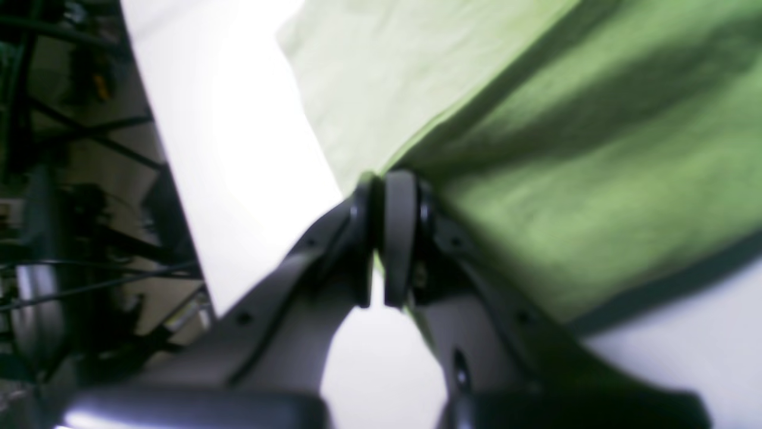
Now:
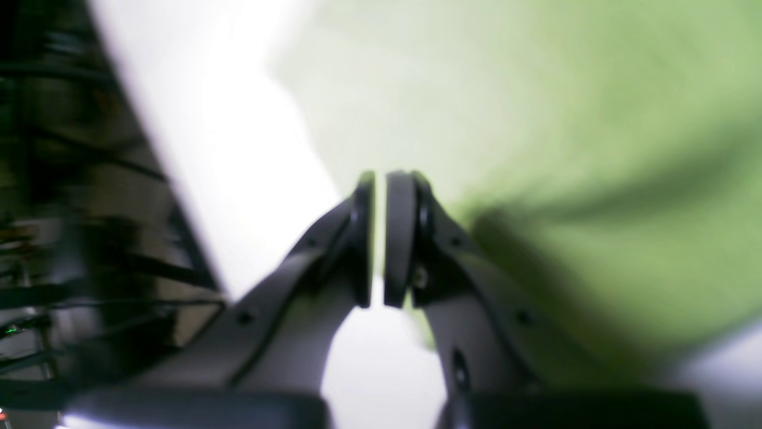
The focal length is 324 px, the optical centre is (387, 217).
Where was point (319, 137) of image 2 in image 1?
[314, 99]
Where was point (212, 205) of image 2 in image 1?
[197, 171]
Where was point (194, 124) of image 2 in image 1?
[189, 89]
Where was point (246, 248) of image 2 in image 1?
[227, 214]
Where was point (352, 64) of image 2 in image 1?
[354, 28]
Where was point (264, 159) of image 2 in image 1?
[256, 123]
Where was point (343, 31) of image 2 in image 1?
out of view
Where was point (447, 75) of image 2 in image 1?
[443, 38]
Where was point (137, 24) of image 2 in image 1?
out of view
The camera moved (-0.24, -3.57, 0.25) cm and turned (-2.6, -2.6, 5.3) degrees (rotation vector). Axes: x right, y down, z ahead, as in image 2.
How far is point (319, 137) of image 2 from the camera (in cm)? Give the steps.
Match in image 1: (314, 99)
Lens distortion: small
Corrected for the turn = (314, 99) rotated by (2.6, 2.6, -5.3) degrees = (317, 90)
Shift in y = 90 - 137 = -47 px
Pixels from centre = 90 - 217 = -127 px
Depth = (focal length * move down - pixels from centre * move ahead) / shift = (324 * (-3.57) - (-127) * 0.25) / (-47) = (-1156.68 - (-31.75)) / (-47) = -1124.93 / (-47) = 23.9 cm
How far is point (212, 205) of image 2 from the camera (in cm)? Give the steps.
Match in image 1: (197, 171)
Lens distortion: small
Corrected for the turn = (197, 171) rotated by (2.6, 2.6, -5.3) degrees = (211, 174)
Shift in y = 174 - 205 = -31 px
Pixels from centre = 174 - 217 = -43 px
Depth = (focal length * move down - pixels from centre * move ahead) / shift = (324 * (-3.57) - (-43) * 0.25) / (-31) = (-1156.68 - (-10.75)) / (-31) = -1145.93 / (-31) = 37.0 cm
